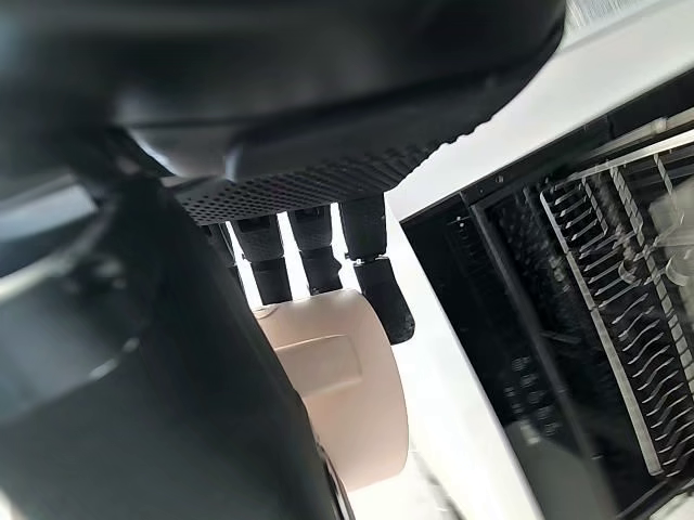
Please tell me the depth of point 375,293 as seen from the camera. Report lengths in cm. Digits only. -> 13.2
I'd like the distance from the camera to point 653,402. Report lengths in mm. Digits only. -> 407
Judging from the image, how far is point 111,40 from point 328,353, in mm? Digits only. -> 85
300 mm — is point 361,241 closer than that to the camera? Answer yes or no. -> yes
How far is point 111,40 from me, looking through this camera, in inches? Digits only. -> 1.4
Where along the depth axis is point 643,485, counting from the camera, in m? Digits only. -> 0.409
